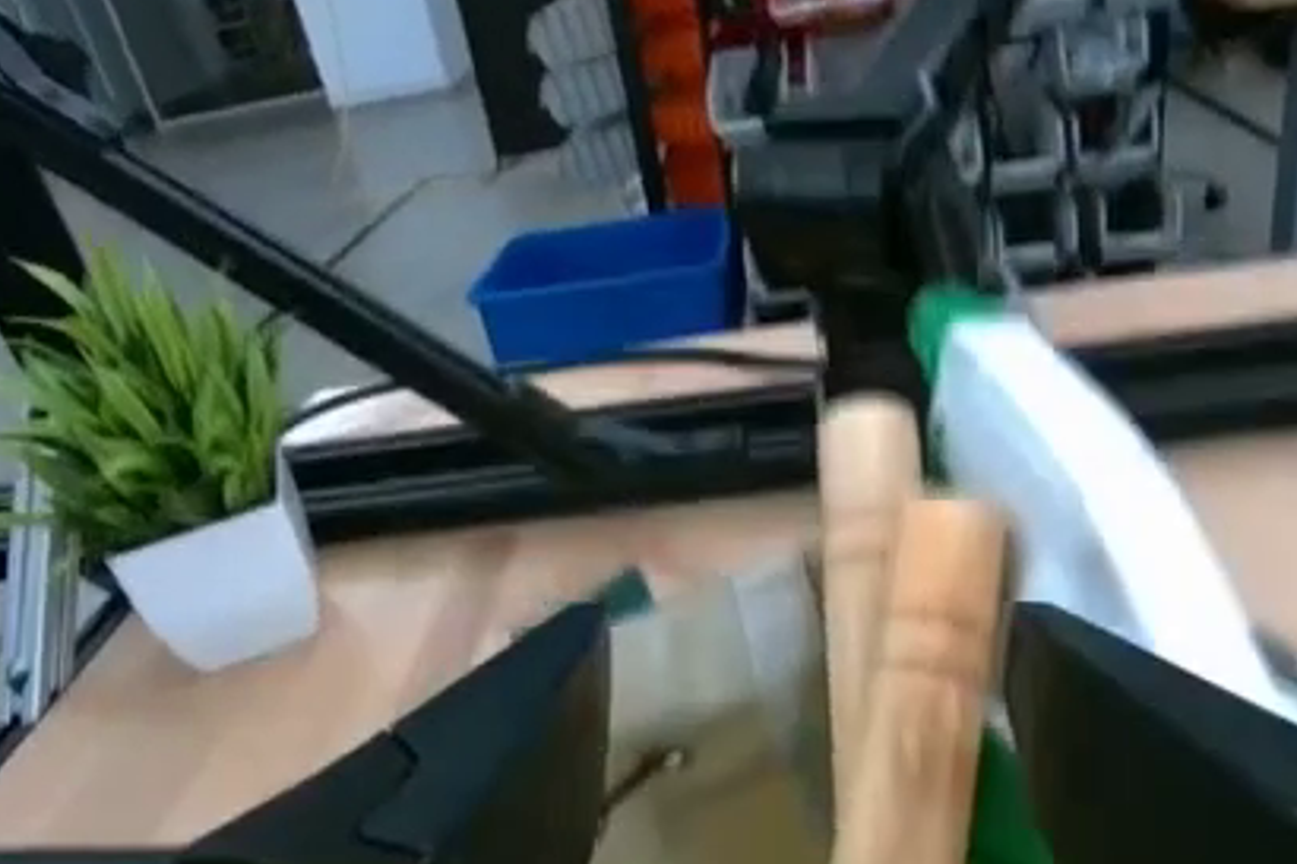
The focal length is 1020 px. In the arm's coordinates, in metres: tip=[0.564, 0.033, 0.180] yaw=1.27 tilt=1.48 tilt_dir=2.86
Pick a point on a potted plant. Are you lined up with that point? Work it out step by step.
Potted plant: pixel (178, 447)
Going straight down, the gripper lands: below the image
Gap right in the image ~ -0.215 m
Gap up in the image ~ 0.240 m
Image right, in the arm's axes = (cos(yaw), sin(yaw)) = (cos(1.27), sin(1.27)) = (0.296, 0.955)
Image up, in the arm's axes = (-sin(yaw), cos(yaw)) = (-0.955, 0.296)
Move = gap right * image right + gap up * image up = -0.215 * (0.296, 0.955) + 0.240 * (-0.955, 0.296) = (-0.293, -0.134) m
Goal = tip + move = (0.564, 0.033) + (-0.293, -0.134) = (0.271, -0.101) m
Length of the move = sqrt((-0.293)**2 + (-0.134)**2) = 0.322 m
Lined up (within 0.02 m)? 0.322 >= 0.02, so no
